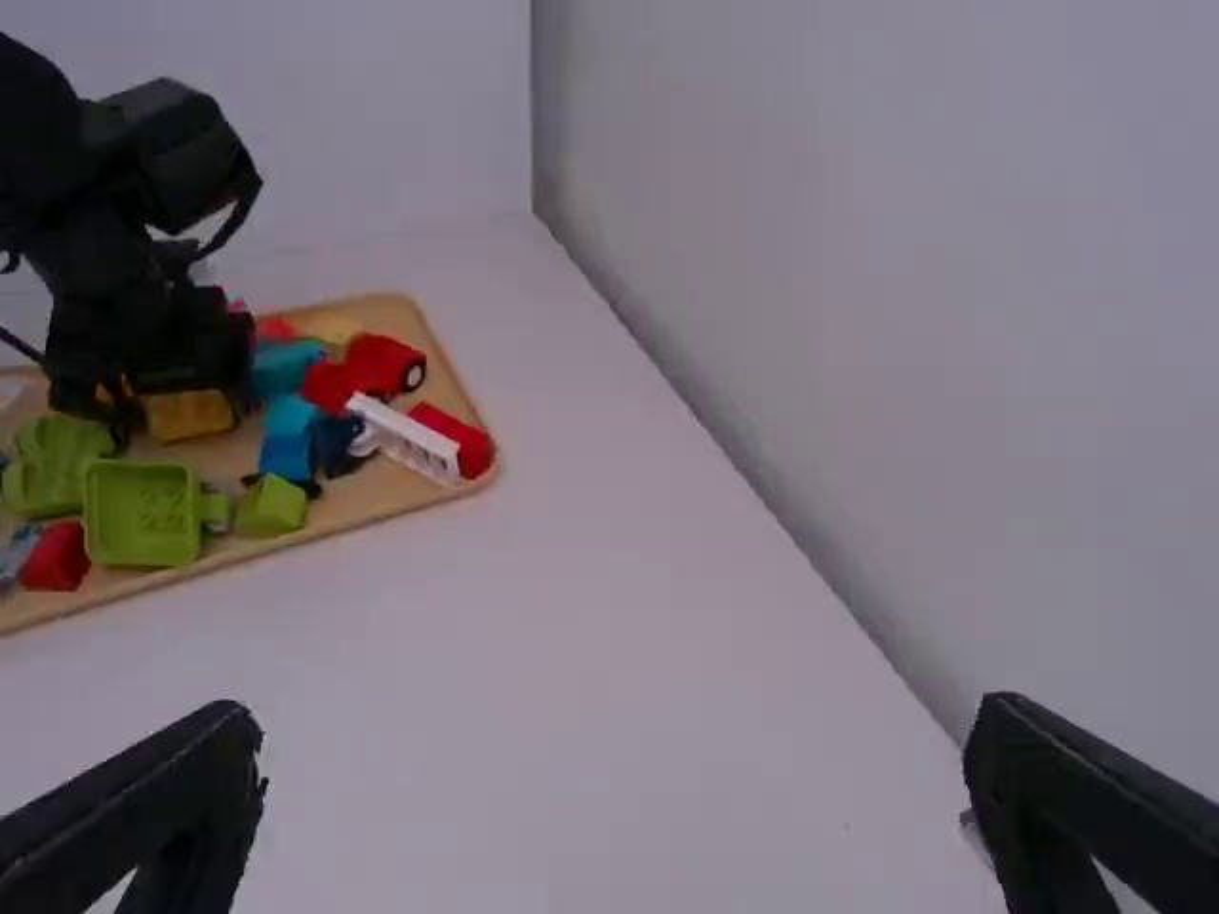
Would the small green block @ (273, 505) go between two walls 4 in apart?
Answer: yes
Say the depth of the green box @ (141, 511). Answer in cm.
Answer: 47.1
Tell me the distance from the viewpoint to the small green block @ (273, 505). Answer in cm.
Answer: 48.7
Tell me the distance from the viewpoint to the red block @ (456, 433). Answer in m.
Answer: 0.537
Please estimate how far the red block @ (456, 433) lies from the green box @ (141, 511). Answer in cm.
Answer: 20.5
